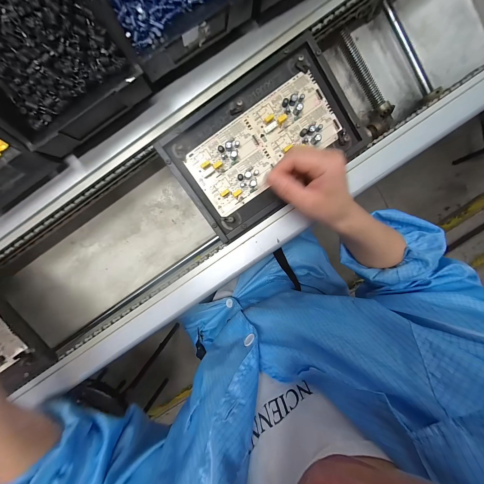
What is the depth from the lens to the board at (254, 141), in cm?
28.9
